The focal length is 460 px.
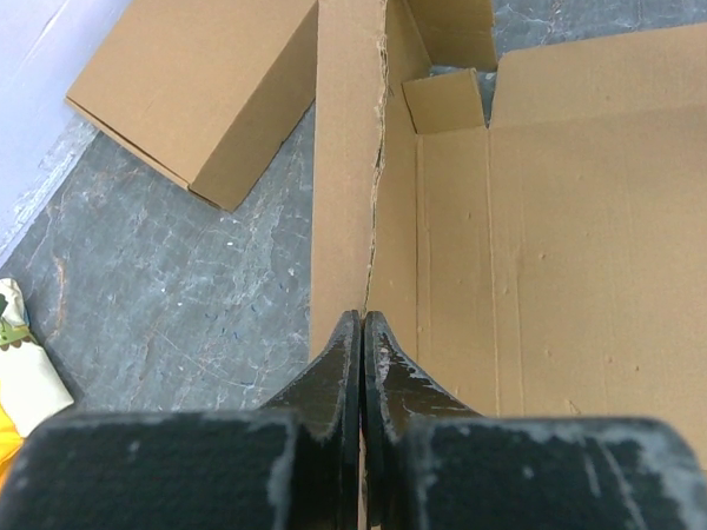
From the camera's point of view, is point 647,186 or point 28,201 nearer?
point 647,186

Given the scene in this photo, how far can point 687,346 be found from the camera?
29.4cm

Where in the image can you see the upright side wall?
[347, 156]

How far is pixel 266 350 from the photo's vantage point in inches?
15.30

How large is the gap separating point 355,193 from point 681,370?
0.866 feet

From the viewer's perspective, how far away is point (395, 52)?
11.80 inches

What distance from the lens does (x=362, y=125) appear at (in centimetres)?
17.7

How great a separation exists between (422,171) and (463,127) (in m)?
0.05

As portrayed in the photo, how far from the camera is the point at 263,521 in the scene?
0.102 feet

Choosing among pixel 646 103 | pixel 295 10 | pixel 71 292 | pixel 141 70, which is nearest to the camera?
pixel 646 103

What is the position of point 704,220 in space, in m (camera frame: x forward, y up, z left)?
(0.306, 0.030, -0.241)

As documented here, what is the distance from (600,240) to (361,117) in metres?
0.23

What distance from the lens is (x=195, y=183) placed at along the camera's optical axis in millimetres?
374

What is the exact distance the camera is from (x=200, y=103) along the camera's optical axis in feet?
1.26

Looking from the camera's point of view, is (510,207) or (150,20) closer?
(510,207)

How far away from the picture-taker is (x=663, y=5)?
344 mm

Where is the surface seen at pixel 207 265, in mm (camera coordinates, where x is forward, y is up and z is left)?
(424, -1, 133)

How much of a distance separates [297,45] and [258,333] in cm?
24.3
